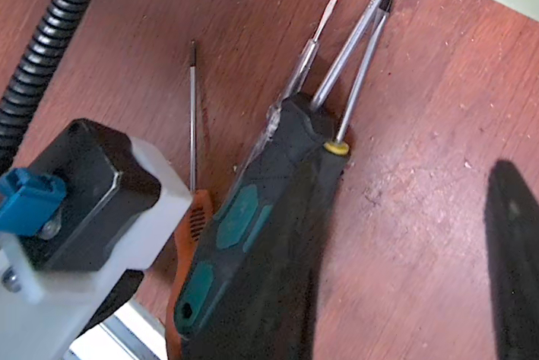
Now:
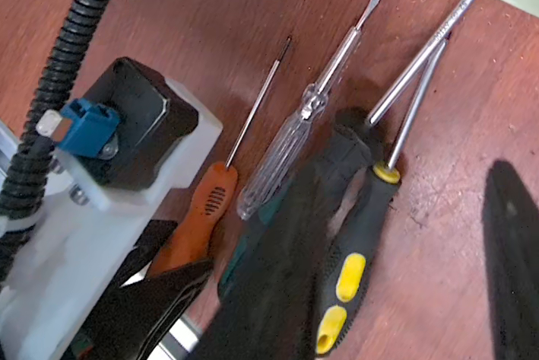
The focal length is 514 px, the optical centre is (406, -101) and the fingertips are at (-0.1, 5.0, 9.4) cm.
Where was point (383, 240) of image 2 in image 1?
[336, 218]
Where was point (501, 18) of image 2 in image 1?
[453, 2]
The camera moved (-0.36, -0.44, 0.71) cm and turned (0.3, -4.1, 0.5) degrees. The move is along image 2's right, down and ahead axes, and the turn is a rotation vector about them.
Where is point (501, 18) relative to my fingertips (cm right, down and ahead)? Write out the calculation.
In image 1: (453, 2)
Lens distortion: small, but non-square pixels can throw off triangulation
Estimated depth ≈ 25.2 cm
Right of the camera ≈ 4.7 cm
Down from the camera ≈ 5.5 cm
Offset = (right, down, depth) − fingertips = (4.7, 5.5, 25.2) − (-0.1, 5.0, 9.4) = (4.8, 0.5, 15.8) cm
Between the fingers? no
